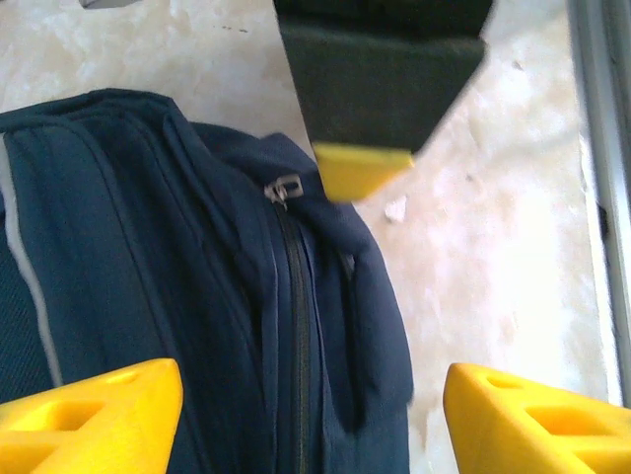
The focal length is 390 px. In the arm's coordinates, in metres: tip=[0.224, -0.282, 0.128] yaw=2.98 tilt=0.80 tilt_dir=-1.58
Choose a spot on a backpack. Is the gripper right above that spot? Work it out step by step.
Backpack: at (165, 236)
Spot straight below the gripper: (331, 380)
Error right in the image: about -0.072 m
Error up in the image: about 0.059 m
Image right, in the arm's axes = (cos(yaw), sin(yaw)) = (cos(2.98), sin(2.98)) = (-0.987, 0.161)
Image up, in the arm's axes = (-sin(yaw), cos(yaw)) = (-0.161, -0.987)
Move = error right * image right + error up * image up = -0.072 * (-0.987, 0.161) + 0.059 * (-0.161, -0.987) = (0.062, -0.070) m
Target = tip + move = (0.224, -0.282) + (0.062, -0.070) = (0.286, -0.352) m
Distance to move = sqrt(0.062^2 + (-0.070)^2) = 0.094 m
Lined up (within 0.02 m)? 0.094 >= 0.02, so no
